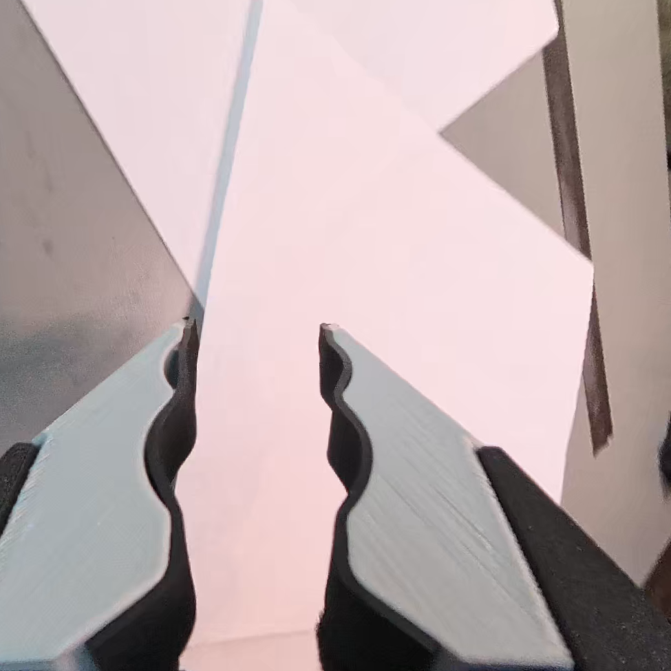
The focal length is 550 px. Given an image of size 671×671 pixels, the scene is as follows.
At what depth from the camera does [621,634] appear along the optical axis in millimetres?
68

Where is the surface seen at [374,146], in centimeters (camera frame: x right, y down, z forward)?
(1.3, -7.5, 24.0)

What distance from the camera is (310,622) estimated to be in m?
0.214

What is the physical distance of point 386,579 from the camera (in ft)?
0.232

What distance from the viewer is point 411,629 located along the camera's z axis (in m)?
0.065

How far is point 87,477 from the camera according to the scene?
8.1cm

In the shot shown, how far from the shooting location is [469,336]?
0.292 meters

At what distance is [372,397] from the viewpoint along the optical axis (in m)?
0.109

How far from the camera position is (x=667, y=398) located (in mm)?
499

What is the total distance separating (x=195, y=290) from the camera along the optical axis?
7.04 inches
